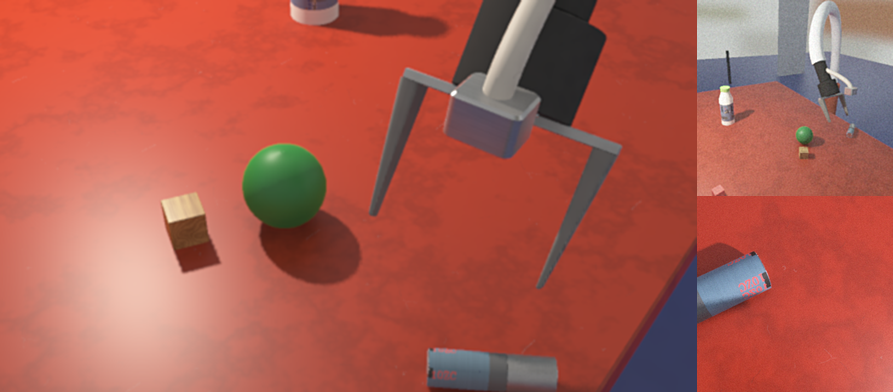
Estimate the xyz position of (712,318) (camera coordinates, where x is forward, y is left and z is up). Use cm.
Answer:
(14.4, 4.4, -1.3)

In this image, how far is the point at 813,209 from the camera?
0.525 ft

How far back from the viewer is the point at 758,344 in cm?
14.7

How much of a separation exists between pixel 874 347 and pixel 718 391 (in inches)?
3.45

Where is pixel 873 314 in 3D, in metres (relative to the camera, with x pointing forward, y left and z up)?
(0.159, -0.044, -0.012)

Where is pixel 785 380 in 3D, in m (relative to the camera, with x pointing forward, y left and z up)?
(0.147, 0.005, -0.046)

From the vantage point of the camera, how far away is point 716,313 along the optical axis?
13.3 cm

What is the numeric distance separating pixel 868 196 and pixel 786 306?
0.08m

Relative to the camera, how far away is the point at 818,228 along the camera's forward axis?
159 millimetres

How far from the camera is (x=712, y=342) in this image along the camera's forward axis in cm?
14.3

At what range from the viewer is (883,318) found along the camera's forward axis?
15.9 cm

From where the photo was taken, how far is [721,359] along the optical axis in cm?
14.3

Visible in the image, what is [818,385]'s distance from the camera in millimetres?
149

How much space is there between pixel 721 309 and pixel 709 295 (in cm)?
1.0

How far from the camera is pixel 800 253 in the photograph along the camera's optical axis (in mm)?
156
